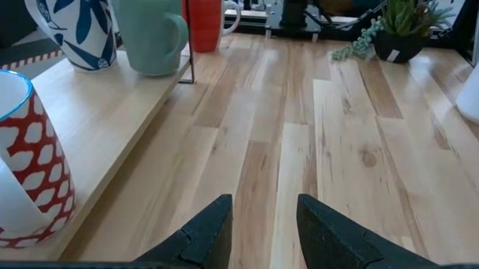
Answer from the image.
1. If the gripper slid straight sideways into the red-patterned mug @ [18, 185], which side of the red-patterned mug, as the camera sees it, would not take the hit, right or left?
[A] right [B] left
B
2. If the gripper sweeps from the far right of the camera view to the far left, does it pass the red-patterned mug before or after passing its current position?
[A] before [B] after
B
